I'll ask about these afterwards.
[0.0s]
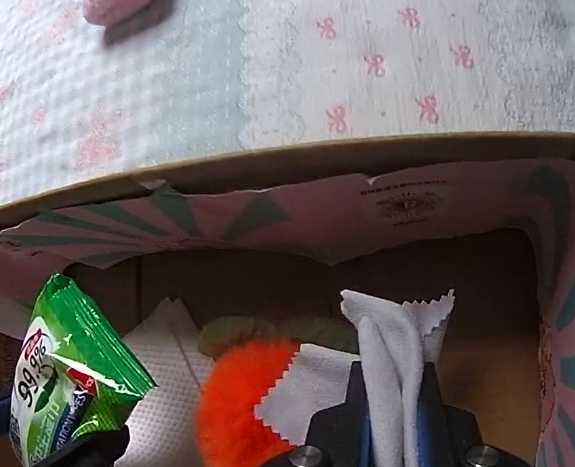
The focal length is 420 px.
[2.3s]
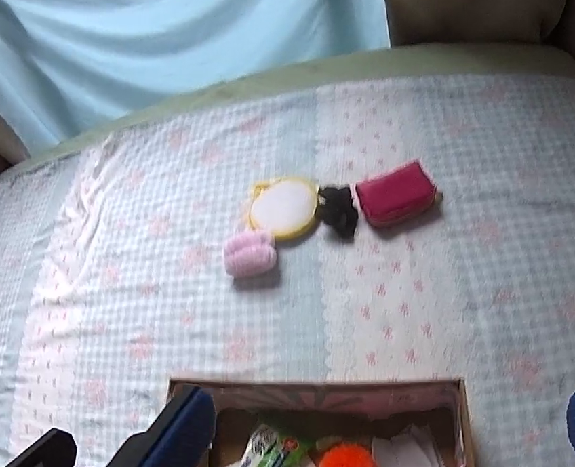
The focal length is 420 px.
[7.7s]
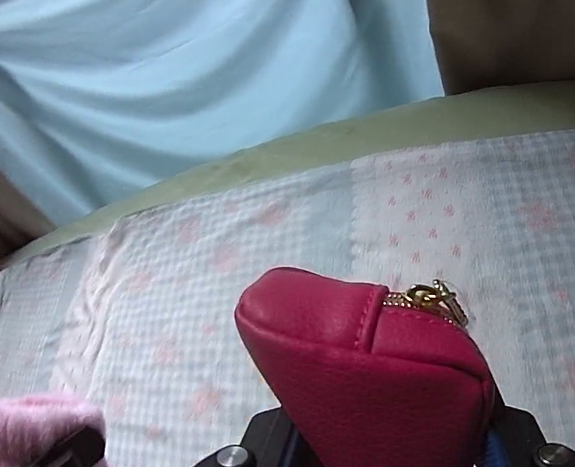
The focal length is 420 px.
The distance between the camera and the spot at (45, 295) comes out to 804 mm.
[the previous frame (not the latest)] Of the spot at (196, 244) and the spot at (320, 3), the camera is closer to the spot at (196, 244).
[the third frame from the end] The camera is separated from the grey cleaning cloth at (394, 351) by 108 mm.
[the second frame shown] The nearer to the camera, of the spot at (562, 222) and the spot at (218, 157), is the spot at (562, 222).
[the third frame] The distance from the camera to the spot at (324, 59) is 808 mm.
